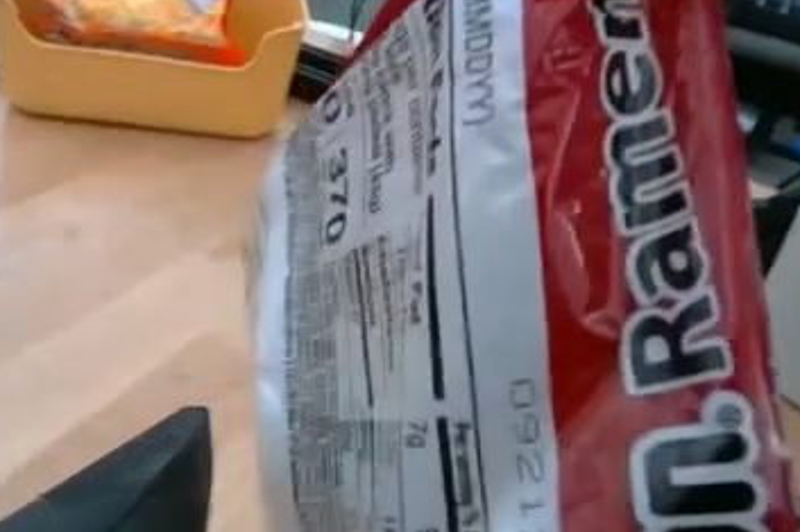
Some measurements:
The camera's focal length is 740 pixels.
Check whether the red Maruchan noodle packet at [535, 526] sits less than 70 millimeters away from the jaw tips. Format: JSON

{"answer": true}

